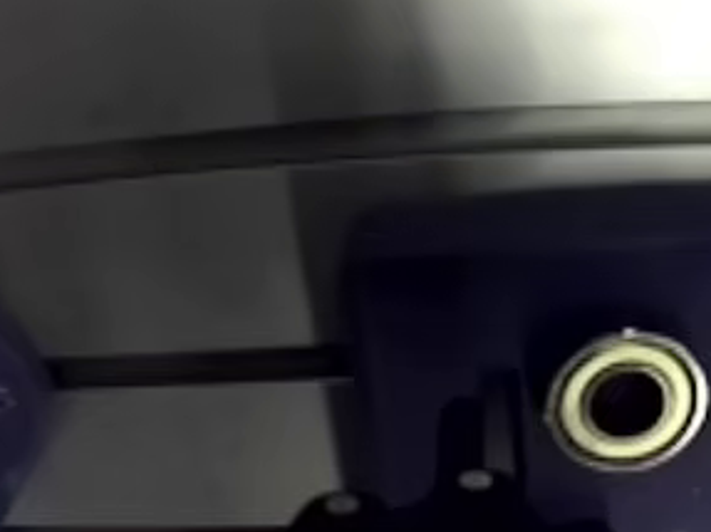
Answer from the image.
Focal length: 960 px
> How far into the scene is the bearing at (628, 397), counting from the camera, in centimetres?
19.2 centimetres
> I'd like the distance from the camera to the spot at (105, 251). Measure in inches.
8.0 inches
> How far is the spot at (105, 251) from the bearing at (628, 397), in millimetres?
117 millimetres
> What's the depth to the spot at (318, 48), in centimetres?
18.3 centimetres
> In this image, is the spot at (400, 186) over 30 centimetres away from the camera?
No
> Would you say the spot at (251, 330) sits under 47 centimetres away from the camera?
Yes
